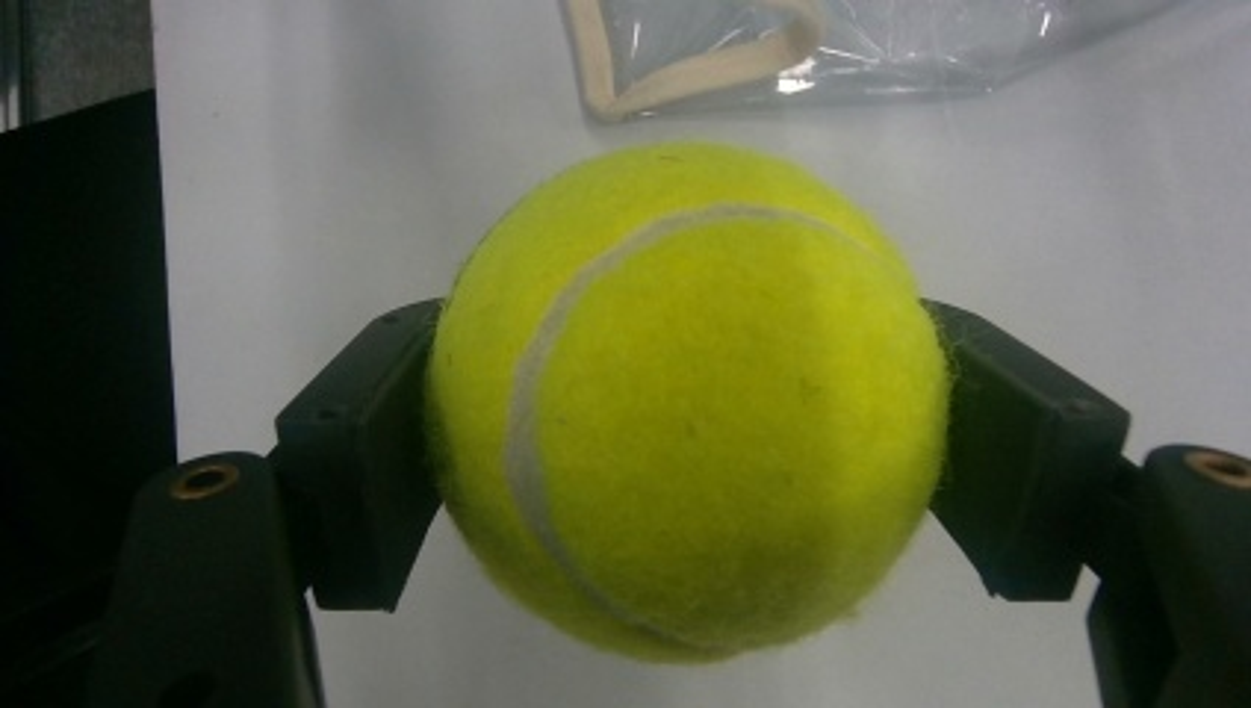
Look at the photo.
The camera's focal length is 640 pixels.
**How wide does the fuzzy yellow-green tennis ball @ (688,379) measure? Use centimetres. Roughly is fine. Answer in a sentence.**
The fuzzy yellow-green tennis ball @ (688,379) has a width of 6 centimetres.

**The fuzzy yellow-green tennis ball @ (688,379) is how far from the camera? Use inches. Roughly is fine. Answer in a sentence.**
From the lens, the fuzzy yellow-green tennis ball @ (688,379) is about 3 inches away.

